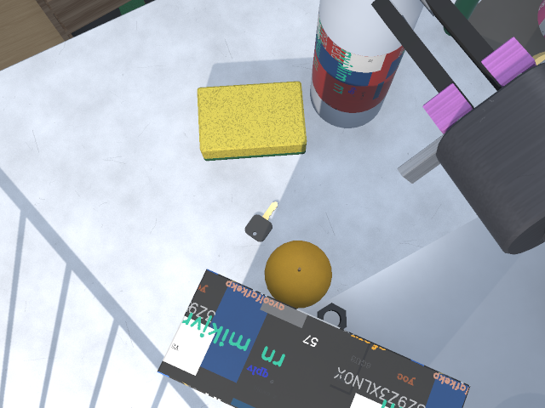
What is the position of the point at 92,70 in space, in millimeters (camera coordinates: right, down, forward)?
(-183, -136, 599)

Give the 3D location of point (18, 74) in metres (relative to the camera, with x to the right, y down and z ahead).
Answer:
(-0.256, -0.131, 0.599)

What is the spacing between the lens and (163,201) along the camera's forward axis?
56.5cm

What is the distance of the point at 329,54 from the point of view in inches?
18.13

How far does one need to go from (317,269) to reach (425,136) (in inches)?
7.48

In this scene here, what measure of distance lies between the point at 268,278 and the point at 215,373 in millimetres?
191

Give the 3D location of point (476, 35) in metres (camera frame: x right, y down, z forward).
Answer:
(0.107, -0.089, 0.298)

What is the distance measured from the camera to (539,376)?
51.9 centimetres

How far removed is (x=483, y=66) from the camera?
293 millimetres

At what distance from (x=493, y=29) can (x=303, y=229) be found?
29.1cm

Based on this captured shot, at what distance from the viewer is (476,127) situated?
272 millimetres

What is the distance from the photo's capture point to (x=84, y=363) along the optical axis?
1.741 feet

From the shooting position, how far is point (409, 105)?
58.5 centimetres

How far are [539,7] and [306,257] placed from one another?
0.368 m

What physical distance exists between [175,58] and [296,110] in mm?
145

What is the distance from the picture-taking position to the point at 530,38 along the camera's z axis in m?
0.589

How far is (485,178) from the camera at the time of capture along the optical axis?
0.875ft

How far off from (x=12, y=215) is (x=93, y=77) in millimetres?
157
